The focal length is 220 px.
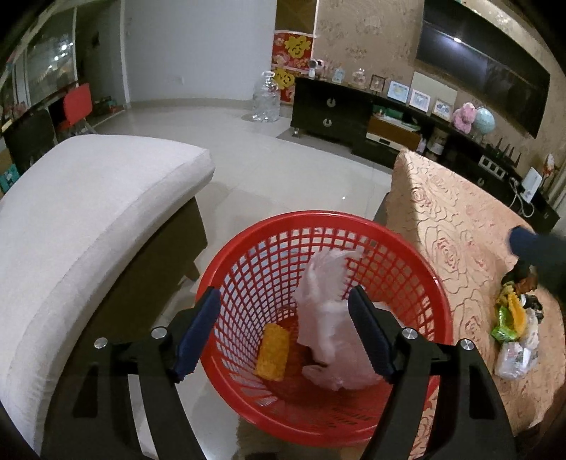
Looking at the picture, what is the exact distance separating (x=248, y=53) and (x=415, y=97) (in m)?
1.442

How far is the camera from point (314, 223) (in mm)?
230

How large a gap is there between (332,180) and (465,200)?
74.3 cm

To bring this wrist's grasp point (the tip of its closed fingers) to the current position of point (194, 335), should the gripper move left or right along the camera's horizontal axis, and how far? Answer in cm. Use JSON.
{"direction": "left", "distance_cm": 3.5}

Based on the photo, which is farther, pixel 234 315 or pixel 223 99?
pixel 223 99

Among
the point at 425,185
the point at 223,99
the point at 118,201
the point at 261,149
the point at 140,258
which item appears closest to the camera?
the point at 118,201

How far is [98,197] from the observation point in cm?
25.9

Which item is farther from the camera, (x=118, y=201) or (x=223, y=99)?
(x=223, y=99)

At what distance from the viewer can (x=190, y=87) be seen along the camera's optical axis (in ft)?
6.077

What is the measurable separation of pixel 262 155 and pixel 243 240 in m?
1.128

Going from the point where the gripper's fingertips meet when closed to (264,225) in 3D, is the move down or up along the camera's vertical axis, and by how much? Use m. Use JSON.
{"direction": "up", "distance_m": 0.044}

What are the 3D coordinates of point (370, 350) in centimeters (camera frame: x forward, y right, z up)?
(7.7, 3.6, -4.8)

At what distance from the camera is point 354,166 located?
4.033ft

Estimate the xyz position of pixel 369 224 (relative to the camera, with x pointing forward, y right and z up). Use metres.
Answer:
(0.219, 0.091, 0.012)

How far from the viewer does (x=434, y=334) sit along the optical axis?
0.451ft

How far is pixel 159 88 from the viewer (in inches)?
76.92

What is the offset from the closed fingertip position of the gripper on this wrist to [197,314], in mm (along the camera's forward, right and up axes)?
(-46, -36, 1)

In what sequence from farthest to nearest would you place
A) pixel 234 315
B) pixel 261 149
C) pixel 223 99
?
pixel 223 99, pixel 261 149, pixel 234 315

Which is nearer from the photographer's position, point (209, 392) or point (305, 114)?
point (209, 392)

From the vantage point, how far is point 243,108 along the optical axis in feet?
6.070

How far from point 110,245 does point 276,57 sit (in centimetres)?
187.8

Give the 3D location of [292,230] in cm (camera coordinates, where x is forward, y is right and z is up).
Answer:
(22.8, 1.0, 0.5)

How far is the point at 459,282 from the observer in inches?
9.73

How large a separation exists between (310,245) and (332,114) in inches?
49.94

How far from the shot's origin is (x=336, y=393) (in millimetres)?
196

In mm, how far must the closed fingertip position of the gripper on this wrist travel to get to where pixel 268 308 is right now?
143

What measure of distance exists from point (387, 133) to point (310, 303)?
137.0 cm
